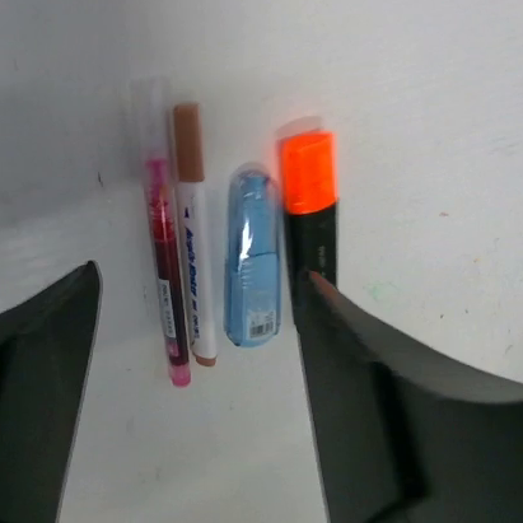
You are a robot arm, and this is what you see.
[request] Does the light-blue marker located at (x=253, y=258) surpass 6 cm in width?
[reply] no
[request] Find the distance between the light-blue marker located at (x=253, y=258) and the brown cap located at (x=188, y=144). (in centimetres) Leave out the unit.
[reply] 6.2
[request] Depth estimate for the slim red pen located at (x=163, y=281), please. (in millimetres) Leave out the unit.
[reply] 217
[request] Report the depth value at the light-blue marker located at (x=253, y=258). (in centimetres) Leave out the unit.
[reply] 22.7
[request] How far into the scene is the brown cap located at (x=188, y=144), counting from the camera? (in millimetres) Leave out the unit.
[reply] 200
